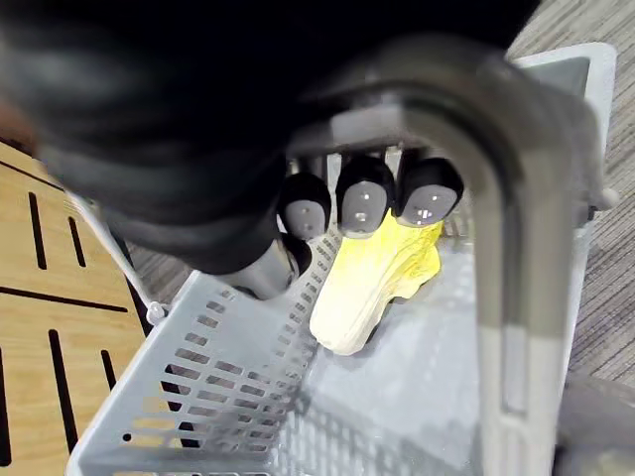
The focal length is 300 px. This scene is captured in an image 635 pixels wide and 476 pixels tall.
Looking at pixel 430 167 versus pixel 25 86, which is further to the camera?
pixel 430 167

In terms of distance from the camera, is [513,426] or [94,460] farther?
[94,460]

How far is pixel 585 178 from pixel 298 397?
0.318 meters

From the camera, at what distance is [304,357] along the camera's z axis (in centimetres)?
33.9

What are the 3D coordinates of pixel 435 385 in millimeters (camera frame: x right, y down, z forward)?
(115, 125, 275)

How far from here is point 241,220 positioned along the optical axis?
70mm

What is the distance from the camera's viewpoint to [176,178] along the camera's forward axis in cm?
5.6

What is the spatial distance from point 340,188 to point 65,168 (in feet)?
0.235

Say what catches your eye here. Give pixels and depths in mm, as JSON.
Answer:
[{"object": "basket handle", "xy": [501, 258], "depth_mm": 53}]

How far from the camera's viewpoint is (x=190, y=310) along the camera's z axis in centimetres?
24.2

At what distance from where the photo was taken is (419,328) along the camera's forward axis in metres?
0.298

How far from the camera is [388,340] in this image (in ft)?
1.024

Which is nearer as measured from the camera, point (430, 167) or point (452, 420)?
point (430, 167)

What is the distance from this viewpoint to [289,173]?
99mm

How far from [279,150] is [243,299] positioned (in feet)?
0.737

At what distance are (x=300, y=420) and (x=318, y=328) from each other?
11.0 centimetres

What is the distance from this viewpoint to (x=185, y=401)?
0.250 meters

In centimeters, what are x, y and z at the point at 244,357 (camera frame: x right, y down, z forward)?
(-6.1, 10.2, 28.4)
